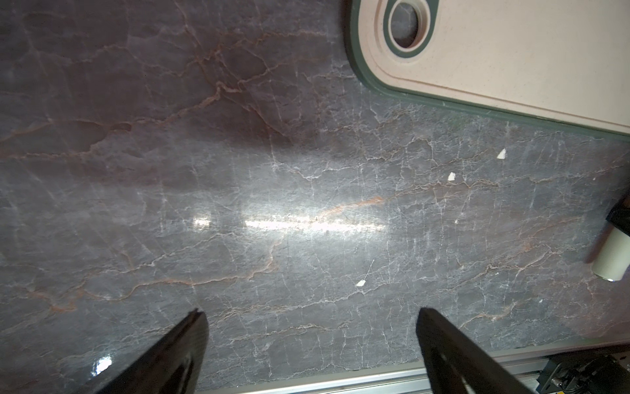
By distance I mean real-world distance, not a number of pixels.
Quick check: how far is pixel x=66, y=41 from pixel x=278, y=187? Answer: Approximately 128 millimeters.
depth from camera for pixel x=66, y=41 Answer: Approximately 109 millimeters.
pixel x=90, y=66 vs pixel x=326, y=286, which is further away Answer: Pixel x=326, y=286.
